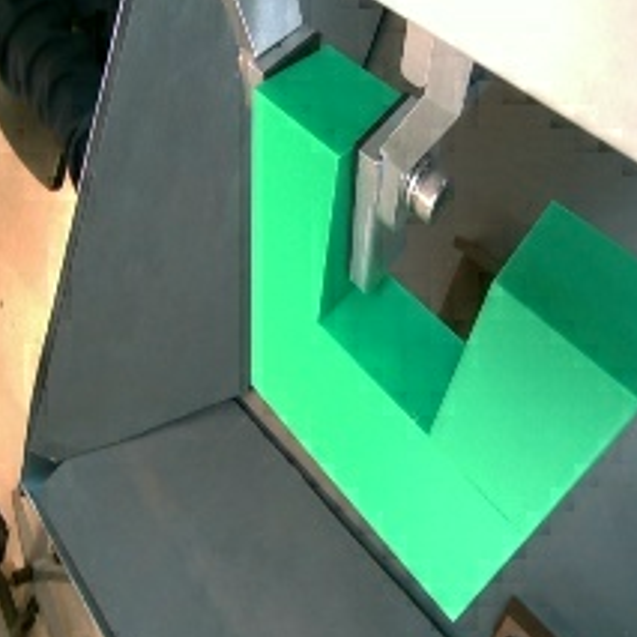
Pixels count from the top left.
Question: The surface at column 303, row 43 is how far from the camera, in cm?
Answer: 12.7 cm, roughly.

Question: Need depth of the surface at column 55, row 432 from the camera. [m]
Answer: Around 0.489 m.

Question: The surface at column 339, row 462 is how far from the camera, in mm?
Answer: The surface at column 339, row 462 sits about 164 mm away.

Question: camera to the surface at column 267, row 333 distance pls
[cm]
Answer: I'd estimate 16.1 cm.

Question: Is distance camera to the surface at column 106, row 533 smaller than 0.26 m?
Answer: No.

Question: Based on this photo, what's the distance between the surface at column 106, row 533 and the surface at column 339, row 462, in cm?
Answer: It comes to 38.9 cm.

